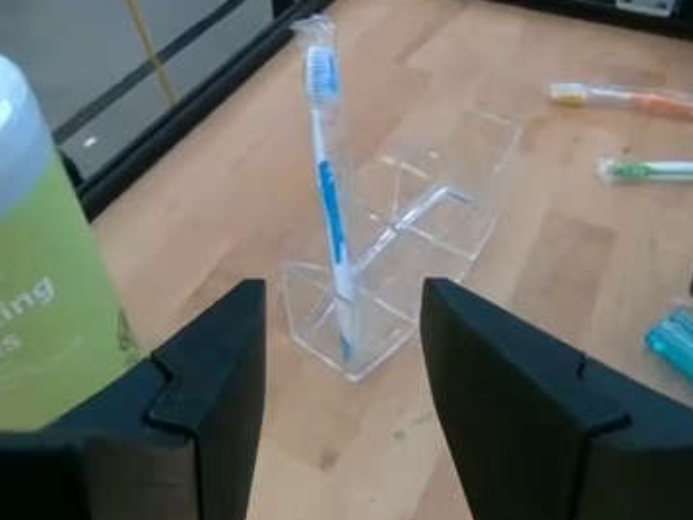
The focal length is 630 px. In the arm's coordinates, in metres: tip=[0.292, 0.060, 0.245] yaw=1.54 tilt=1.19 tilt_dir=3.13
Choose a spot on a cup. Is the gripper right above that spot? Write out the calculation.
Cup: pixel (414, 245)
Going straight down, the gripper lands: below the picture
Gap right in the picture ≈ 0.073 m
Gap up in the picture ≈ 0.236 m
Picture right, in the arm's axes = (cos(yaw), sin(yaw)) = (cos(1.54), sin(1.54)) = (0.031, 1.000)
Picture up, in the arm's axes = (-sin(yaw), cos(yaw)) = (-1.000, 0.031)
Move = gap right · picture right + gap up · picture up = 0.073 · (0.031, 1.000) + 0.236 · (-1.000, 0.031) = (-0.234, 0.080) m
Target = tip + move = (0.292, 0.060) + (-0.234, 0.080) = (0.058, 0.140) m
Distance to move = √((-0.234)² + 0.080²) = 0.247 m
Lined up (within 0.02 m)? 0.247 ≥ 0.02, so no
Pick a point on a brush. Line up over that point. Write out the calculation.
Brush: pixel (327, 165)
Going straight down, the gripper lands: below the picture
Gap right in the picture ≈ 0.009 m
Gap up in the picture ≈ 0.204 m
Picture right, in the arm's axes = (cos(yaw), sin(yaw)) = (cos(1.54), sin(1.54)) = (0.031, 1.000)
Picture up, in the arm's axes = (-sin(yaw), cos(yaw)) = (-1.000, 0.031)
Move = gap right · picture right + gap up · picture up = 0.009 · (0.031, 1.000) + 0.204 · (-1.000, 0.031) = (-0.204, 0.015) m
Target = tip + move = (0.292, 0.060) + (-0.204, 0.015) = (0.088, 0.075) m
Distance to move = √((-0.204)² + 0.015²) = 0.205 m
Lined up before the move (within 0.02 m)? 0.205 ≥ 0.02, so no
